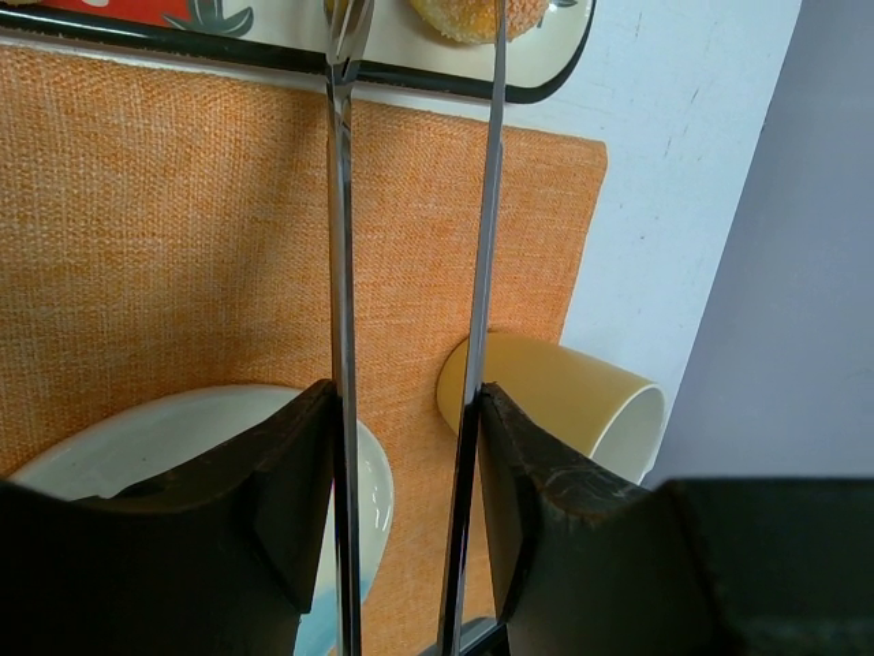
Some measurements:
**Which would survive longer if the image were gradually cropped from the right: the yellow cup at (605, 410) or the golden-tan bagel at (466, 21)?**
The golden-tan bagel.

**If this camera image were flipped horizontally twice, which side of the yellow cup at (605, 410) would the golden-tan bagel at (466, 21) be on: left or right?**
Left.

